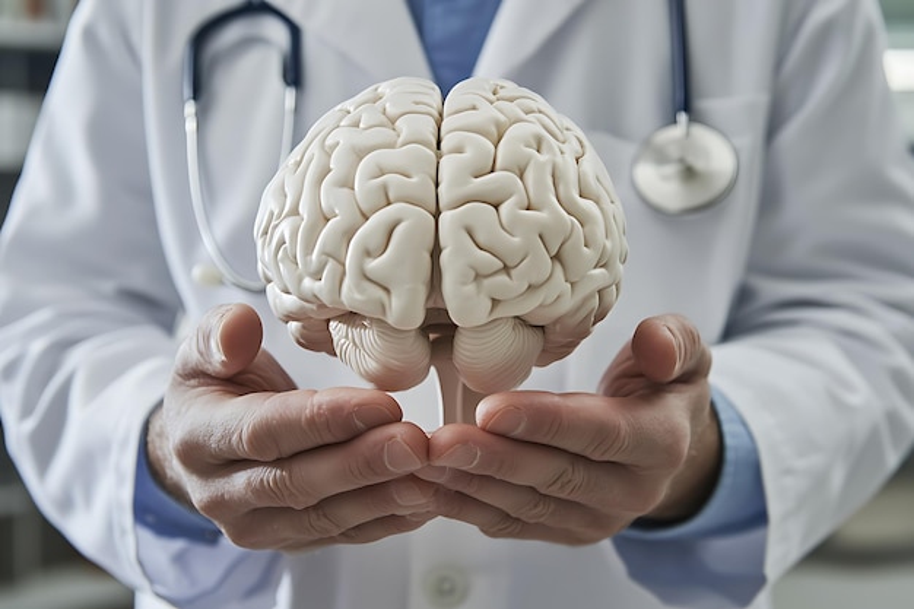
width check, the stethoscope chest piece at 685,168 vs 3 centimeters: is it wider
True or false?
true
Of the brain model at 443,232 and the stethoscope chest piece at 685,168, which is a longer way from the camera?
stethoscope chest piece
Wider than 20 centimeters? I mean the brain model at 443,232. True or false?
false
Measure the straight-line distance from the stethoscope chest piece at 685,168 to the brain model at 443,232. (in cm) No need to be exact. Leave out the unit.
21
